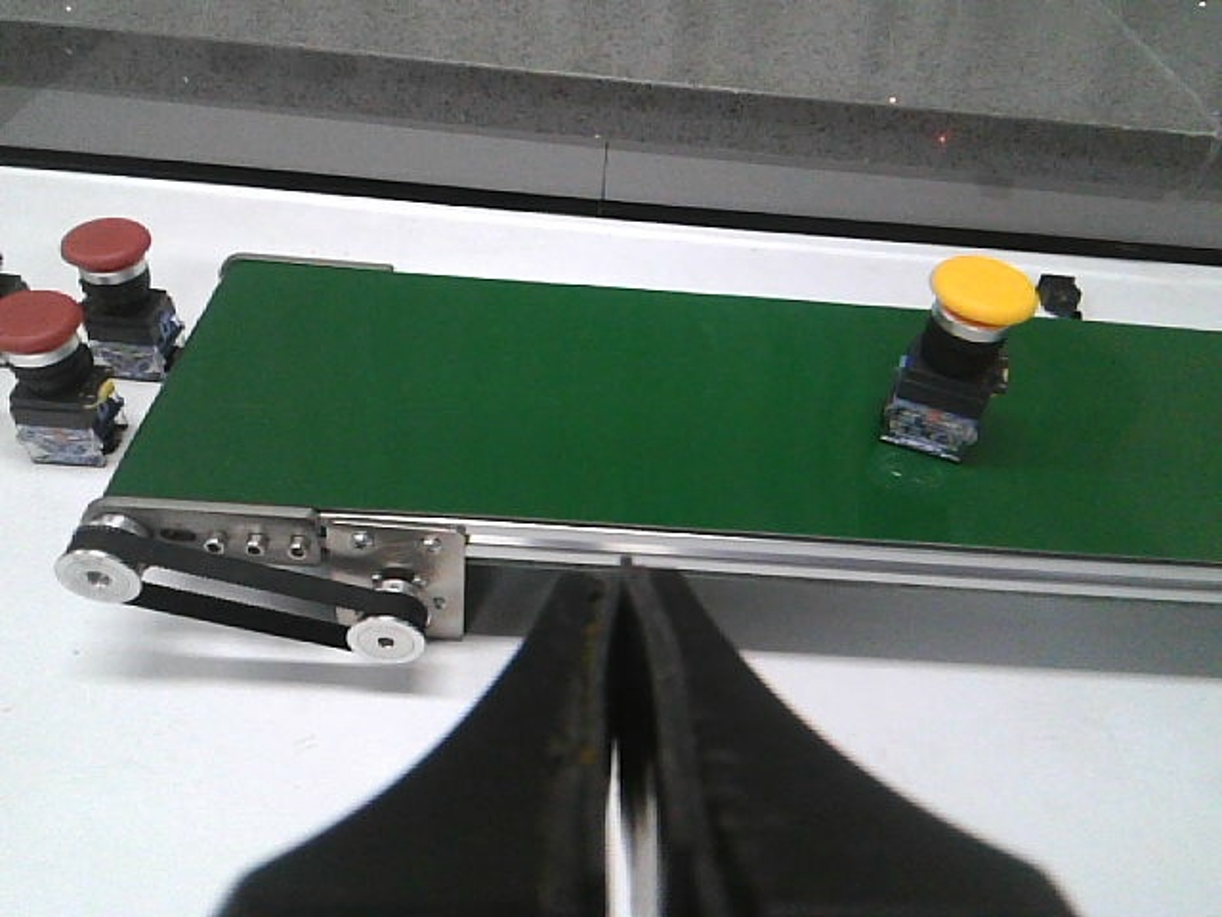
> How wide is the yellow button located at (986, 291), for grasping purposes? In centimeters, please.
3.7 centimeters
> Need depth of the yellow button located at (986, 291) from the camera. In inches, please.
13.8 inches
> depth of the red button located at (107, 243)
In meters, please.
0.431 meters
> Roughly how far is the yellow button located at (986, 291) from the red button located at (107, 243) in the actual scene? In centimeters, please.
37.9 centimeters
